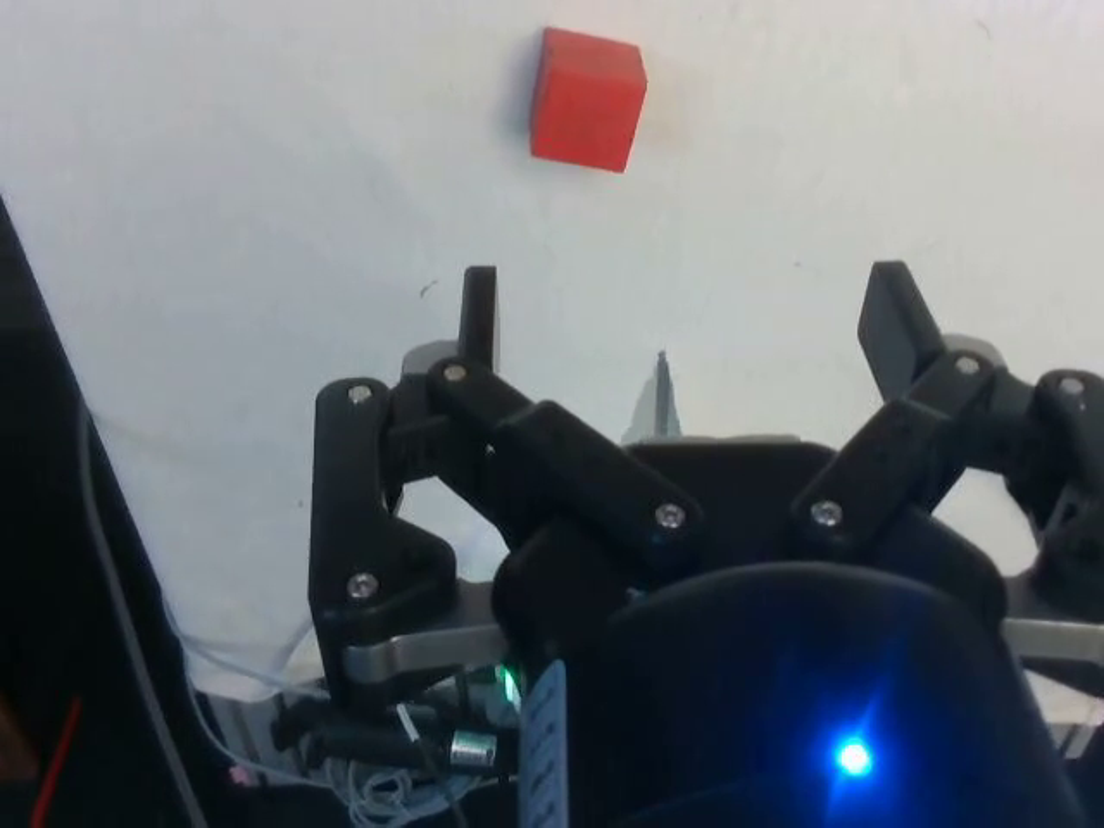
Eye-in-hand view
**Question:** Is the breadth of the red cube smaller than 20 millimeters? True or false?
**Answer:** false

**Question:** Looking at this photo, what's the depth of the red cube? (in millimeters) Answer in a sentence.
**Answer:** By my estimate, the red cube is 505 millimeters from the camera.

